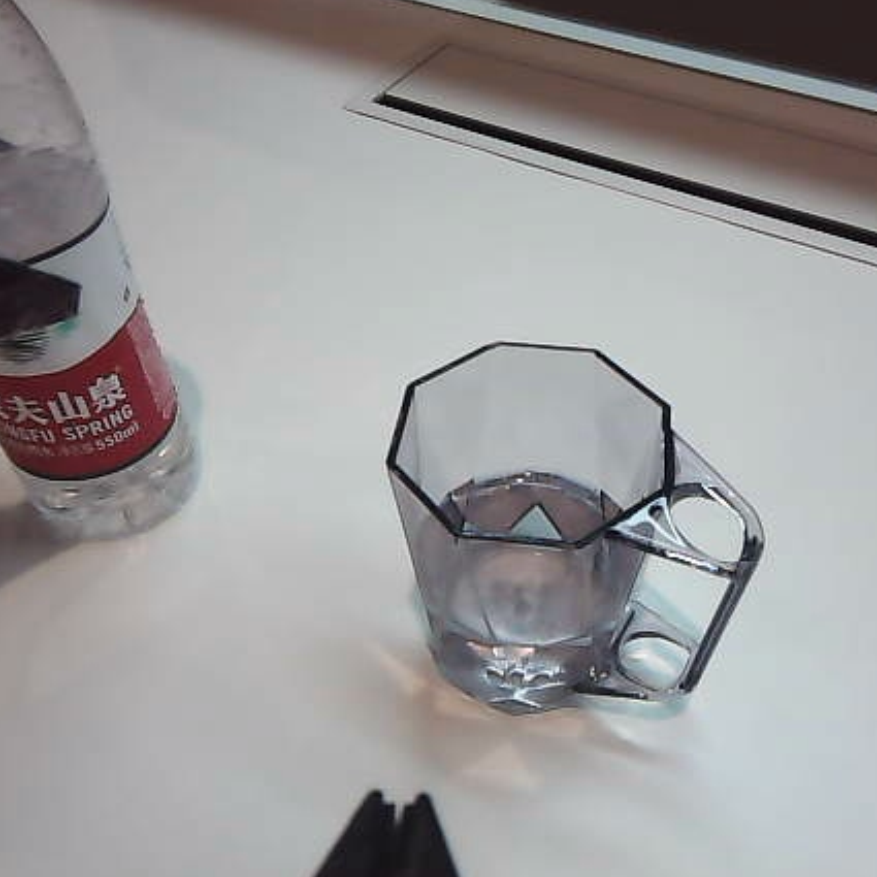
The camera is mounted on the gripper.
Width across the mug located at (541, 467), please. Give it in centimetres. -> 9.2 cm
